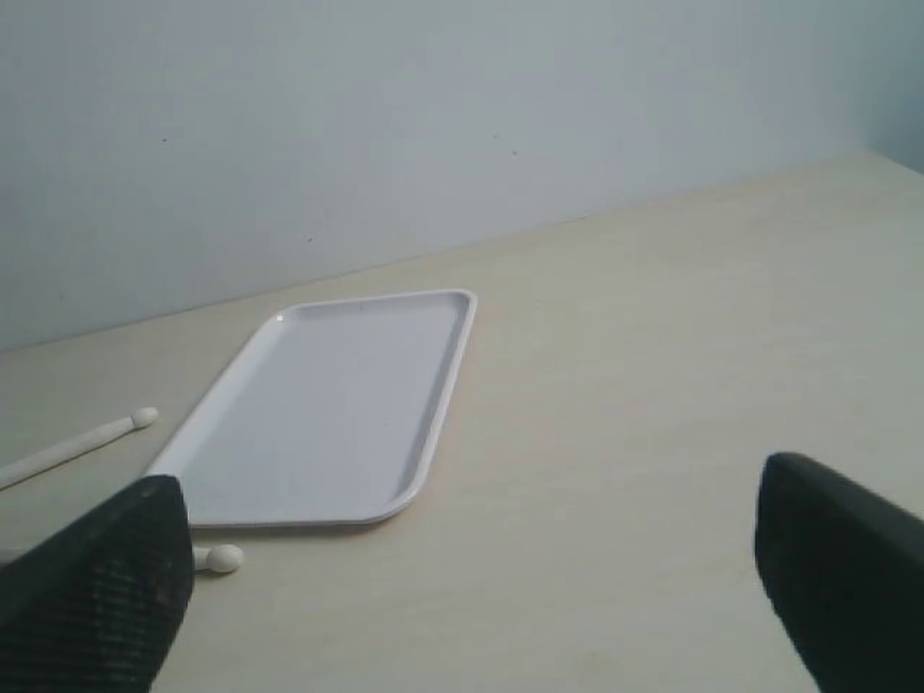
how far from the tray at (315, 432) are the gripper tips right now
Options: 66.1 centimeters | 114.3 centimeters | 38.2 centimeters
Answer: 38.2 centimeters
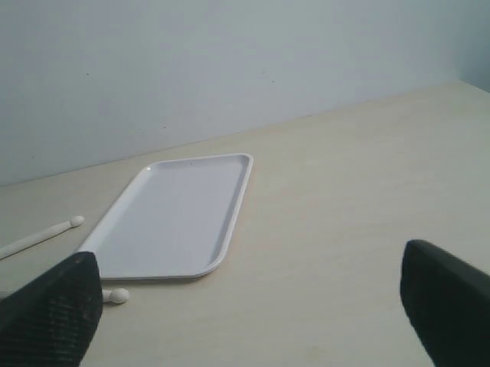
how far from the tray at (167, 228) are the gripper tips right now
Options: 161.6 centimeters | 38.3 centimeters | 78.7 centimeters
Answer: 38.3 centimeters
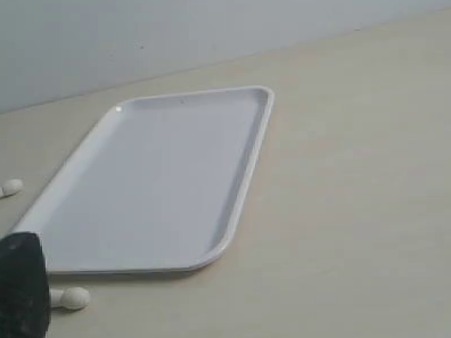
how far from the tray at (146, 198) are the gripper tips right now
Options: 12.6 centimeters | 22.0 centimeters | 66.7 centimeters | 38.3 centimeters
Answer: 38.3 centimeters
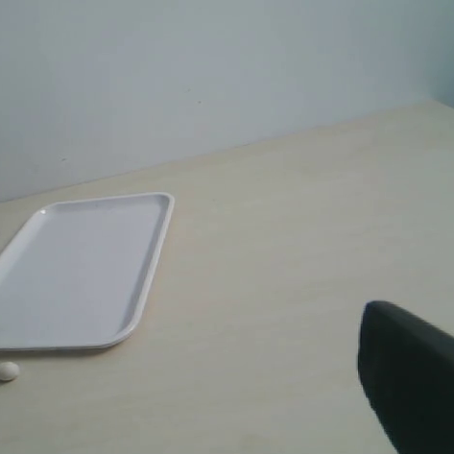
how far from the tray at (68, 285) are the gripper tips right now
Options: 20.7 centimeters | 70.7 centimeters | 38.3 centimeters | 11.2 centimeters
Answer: 38.3 centimeters
